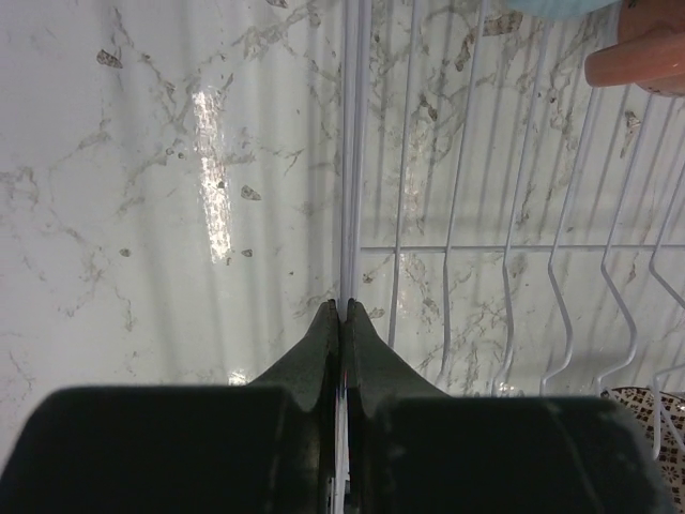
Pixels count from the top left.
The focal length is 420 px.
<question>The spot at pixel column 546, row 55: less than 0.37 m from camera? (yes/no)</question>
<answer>Yes</answer>
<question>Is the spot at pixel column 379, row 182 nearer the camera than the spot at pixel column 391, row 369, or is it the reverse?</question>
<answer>Pretty sure it's the spot at pixel column 391, row 369.</answer>
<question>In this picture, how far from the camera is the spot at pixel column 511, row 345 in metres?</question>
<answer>Roughly 0.280 m from the viewpoint.</answer>
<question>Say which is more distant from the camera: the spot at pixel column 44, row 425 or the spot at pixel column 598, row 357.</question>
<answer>Probably the spot at pixel column 598, row 357.</answer>
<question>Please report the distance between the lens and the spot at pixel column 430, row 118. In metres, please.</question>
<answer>That's 0.215 m.</answer>
